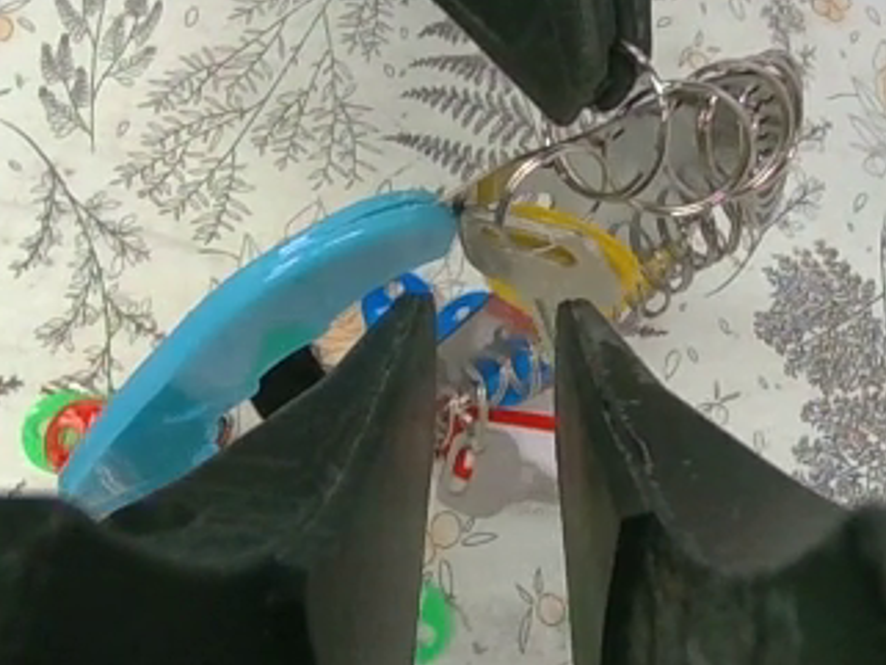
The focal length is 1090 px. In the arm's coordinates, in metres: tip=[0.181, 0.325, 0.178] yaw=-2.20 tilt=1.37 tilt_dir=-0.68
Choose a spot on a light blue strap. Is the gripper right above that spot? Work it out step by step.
Light blue strap: at (282, 302)
Going straight down, the gripper lands at: (378, 546)
Error right in the image ≈ -0.029 m
Error up in the image ≈ 0.005 m
Image right, in the arm's axes = (cos(yaw), sin(yaw)) = (cos(-2.20), sin(-2.20)) = (-0.589, -0.808)
Image up, in the arm's axes = (-sin(yaw), cos(yaw)) = (0.808, -0.589)
Move = error right * image right + error up * image up = -0.029 * (-0.589, -0.808) + 0.005 * (0.808, -0.589) = (0.021, 0.020) m
New position = tip + move = (0.181, 0.325) + (0.021, 0.020) = (0.202, 0.345) m
Length of the move = sqrt(0.021^2 + 0.020^2) = 0.029 m
Lined up (within 0.02 m)? 0.029 >= 0.02, so no
